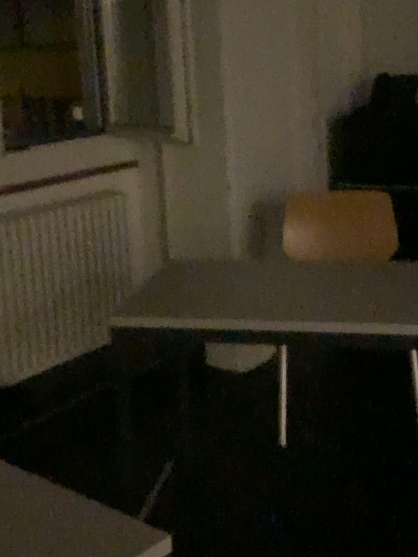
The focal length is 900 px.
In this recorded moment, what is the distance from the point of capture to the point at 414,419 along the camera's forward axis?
10.3ft

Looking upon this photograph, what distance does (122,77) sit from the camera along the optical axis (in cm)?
373

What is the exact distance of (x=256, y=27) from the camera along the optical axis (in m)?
3.77

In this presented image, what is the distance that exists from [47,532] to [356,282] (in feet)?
5.16

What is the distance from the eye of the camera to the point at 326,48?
4202 millimetres

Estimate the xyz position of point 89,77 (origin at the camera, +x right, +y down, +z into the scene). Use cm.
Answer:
(-52, -86, 382)

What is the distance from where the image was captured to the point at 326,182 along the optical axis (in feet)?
13.8

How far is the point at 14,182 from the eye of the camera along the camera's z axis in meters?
3.48

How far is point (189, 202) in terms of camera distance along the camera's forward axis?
3799mm

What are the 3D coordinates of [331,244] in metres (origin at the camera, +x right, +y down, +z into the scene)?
(0.47, -0.13, 3.42)

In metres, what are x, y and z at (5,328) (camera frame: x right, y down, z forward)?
(-0.76, 0.18, 3.41)

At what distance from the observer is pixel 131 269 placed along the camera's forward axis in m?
3.87

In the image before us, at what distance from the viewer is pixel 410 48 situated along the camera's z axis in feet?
13.7
